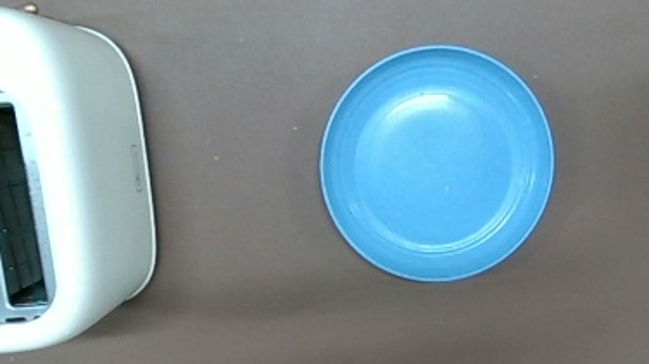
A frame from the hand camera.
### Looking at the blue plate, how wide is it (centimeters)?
About 20 cm.

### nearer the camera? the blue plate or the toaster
Pretty sure it's the toaster.

